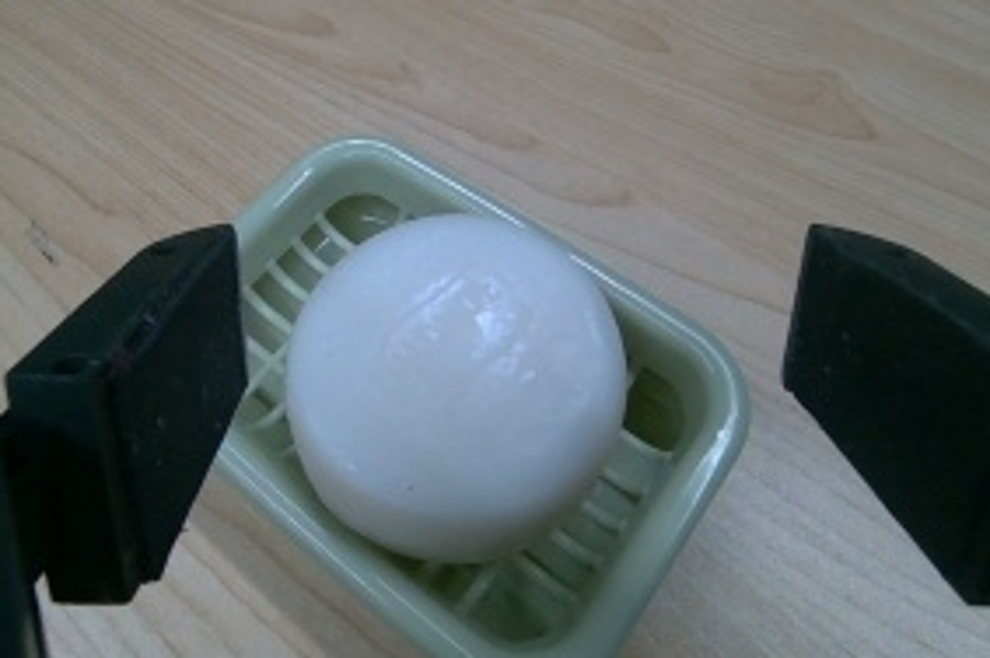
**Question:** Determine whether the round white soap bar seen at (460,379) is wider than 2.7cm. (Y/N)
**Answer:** Y

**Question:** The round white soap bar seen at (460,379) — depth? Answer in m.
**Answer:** Somewhere near 0.136m.

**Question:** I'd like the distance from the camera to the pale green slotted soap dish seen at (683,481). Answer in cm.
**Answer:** Roughly 14.4cm.

